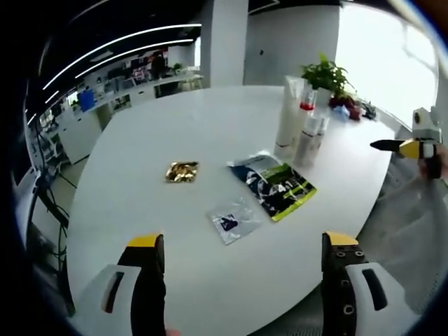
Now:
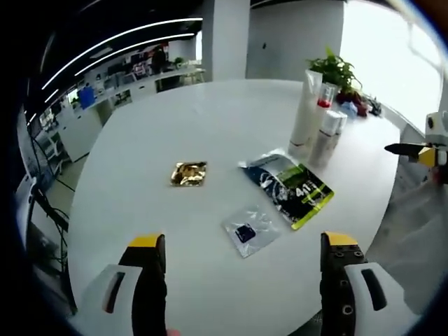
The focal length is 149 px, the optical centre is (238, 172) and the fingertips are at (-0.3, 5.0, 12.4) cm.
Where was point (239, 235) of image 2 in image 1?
[223, 224]
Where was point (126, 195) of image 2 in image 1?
[124, 192]
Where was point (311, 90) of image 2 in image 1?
[292, 94]
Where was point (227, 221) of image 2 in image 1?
[212, 212]
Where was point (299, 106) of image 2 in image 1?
[282, 110]
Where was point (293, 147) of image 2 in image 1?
[278, 148]
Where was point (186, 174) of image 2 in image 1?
[179, 172]
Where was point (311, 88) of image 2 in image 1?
[292, 92]
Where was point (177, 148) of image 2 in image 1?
[172, 149]
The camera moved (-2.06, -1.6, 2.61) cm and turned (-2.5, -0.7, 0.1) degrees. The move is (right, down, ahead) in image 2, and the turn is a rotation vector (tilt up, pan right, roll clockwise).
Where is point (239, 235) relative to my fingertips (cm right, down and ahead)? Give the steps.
In image 1: (223, 224)
Lens distortion: too large to triangulate
Depth ≈ 18.7 cm
Right of the camera ≈ 0.1 cm
Down from the camera ≈ 8.5 cm
Offset = (right, down, depth) - fingertips = (0.1, 8.5, 18.7) - (-0.3, 5.0, 12.4) = (0.4, 3.5, 6.3) cm
Between the fingers? no
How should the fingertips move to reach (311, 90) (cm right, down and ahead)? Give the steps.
In image 1: (292, 94)
Lens distortion: too large to triangulate
Depth ≈ 20.5 cm
Right of the camera ≈ 12.5 cm
Down from the camera ≈ -14.1 cm
Offset = (right, down, depth) - fingertips = (12.5, -14.1, 20.5) - (-0.3, 5.0, 12.4) = (12.8, -19.1, 8.1) cm
Between the fingers? no
